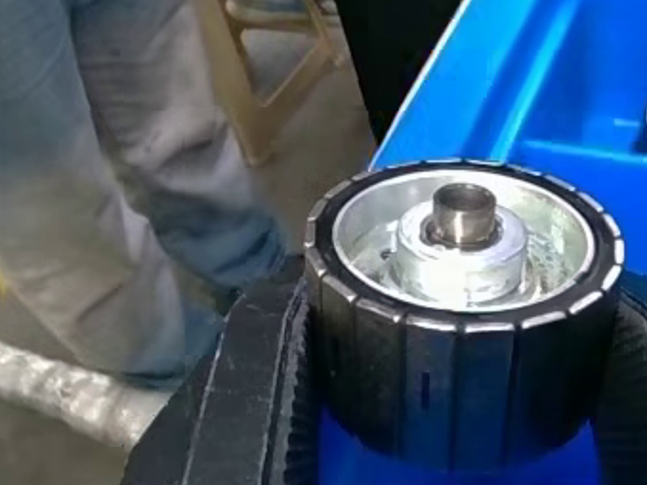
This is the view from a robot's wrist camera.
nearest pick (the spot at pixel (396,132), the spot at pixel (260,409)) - The spot at pixel (260,409).
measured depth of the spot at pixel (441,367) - 7.6 cm.
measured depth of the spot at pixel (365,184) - 9.7 cm.
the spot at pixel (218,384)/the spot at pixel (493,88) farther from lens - The spot at pixel (493,88).
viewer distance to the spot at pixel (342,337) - 8.1 cm.
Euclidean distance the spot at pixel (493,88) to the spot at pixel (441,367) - 7.7 cm.
